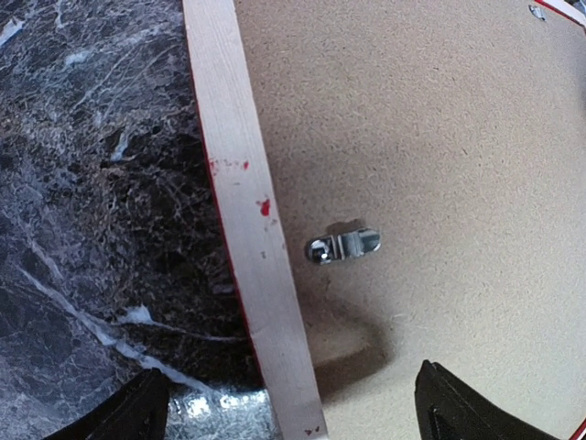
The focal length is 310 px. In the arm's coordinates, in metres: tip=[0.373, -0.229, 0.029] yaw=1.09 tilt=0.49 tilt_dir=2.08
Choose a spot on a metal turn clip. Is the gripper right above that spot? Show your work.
Metal turn clip: pixel (342, 245)
Where the gripper would land: (292, 387)
Offset right in the image: about 0.016 m
Offset up in the image: about 0.047 m
Image right, in the arm's axes = (cos(yaw), sin(yaw)) = (cos(1.09), sin(1.09)) = (0.462, 0.887)
Image up, in the arm's axes = (-sin(yaw), cos(yaw)) = (-0.887, 0.462)
Move = offset right * image right + offset up * image up = 0.016 * (0.462, 0.887) + 0.047 * (-0.887, 0.462) = (-0.034, 0.036) m
Goal = tip + move = (0.373, -0.229) + (-0.034, 0.036) = (0.339, -0.193) m
Distance to move = sqrt((-0.034)^2 + 0.036^2) = 0.050 m
Lined up (within 0.02 m)? 0.050 >= 0.02, so no
